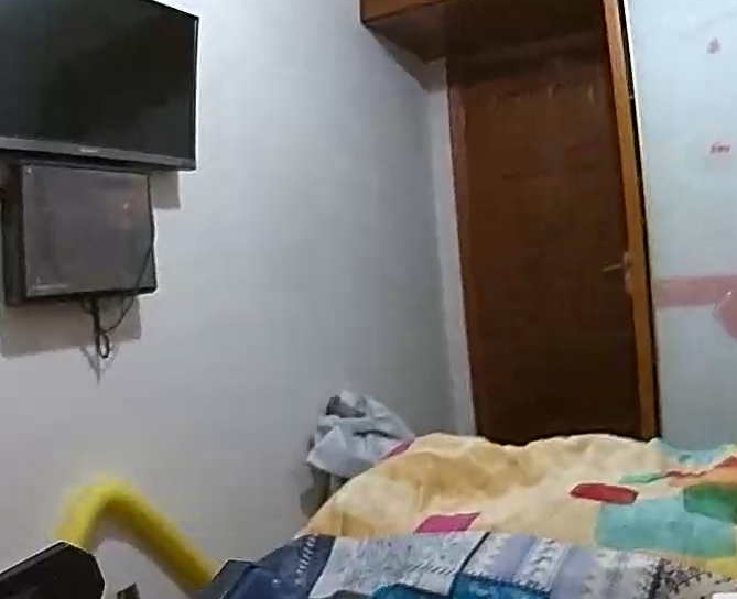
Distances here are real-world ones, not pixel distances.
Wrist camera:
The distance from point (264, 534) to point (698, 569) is 1.49 m.
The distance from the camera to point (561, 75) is 2.93 m.
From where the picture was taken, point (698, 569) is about 0.66 m away.
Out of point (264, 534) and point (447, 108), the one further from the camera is point (447, 108).
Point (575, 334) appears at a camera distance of 2.93 m.
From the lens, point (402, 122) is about 3.02 m away.
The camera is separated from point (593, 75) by 2.85 m.
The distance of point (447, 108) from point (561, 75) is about 0.58 m.
